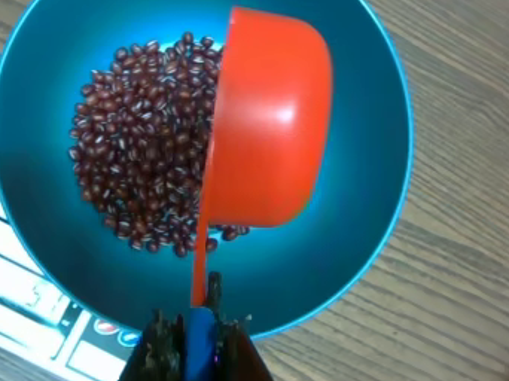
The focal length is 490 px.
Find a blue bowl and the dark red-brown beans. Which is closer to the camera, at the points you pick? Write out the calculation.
Blue bowl: pixel (341, 262), depth ≈ 20.4 cm
Dark red-brown beans: pixel (140, 149), depth ≈ 23.7 cm
Compare the depths: 20.4 < 23.7
Closer to the camera: blue bowl
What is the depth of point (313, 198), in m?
0.25
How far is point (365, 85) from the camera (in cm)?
21.7
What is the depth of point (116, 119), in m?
0.24
